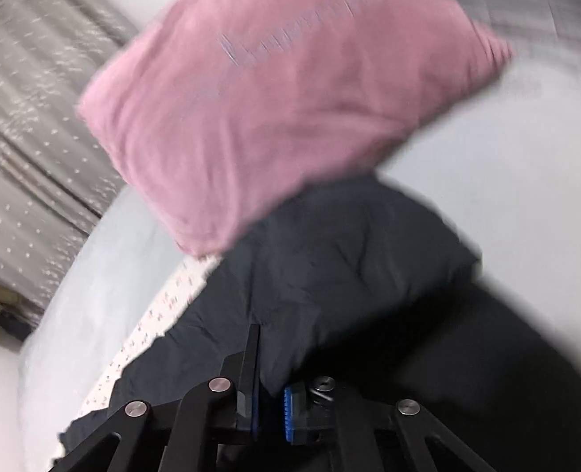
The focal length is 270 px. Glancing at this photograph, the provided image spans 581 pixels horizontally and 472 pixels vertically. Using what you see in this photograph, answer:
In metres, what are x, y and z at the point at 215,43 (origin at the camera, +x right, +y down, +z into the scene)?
(-0.079, -0.221, 0.245)

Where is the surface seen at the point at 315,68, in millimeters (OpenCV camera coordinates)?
(29, -177, 249)

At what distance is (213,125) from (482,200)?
11.17 inches

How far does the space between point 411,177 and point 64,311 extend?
111.2 centimetres

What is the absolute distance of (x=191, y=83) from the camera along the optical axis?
0.265 metres

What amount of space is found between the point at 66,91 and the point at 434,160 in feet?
7.444

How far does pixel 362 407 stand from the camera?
0.066 metres

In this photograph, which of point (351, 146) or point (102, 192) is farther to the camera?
point (102, 192)

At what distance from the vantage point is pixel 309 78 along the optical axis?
0.253m

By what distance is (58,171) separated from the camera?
1.446m

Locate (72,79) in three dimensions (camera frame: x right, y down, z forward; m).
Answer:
(-1.546, -1.203, 1.267)

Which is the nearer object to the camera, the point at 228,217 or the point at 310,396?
the point at 310,396

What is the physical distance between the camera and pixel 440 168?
0.250 m

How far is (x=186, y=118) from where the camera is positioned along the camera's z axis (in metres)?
0.281

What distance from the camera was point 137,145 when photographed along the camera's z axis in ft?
1.007

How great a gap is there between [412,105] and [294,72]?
0.140 m

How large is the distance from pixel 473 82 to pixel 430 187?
7.13 inches

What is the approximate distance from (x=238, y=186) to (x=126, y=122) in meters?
0.186

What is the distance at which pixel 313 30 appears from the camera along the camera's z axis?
0.766 ft

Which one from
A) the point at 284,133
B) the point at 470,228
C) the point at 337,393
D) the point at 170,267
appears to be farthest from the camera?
the point at 170,267

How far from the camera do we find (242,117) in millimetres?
273

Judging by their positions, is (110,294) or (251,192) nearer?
(251,192)

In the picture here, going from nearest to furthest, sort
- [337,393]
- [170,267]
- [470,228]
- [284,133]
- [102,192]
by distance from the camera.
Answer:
[337,393] → [470,228] → [284,133] → [170,267] → [102,192]
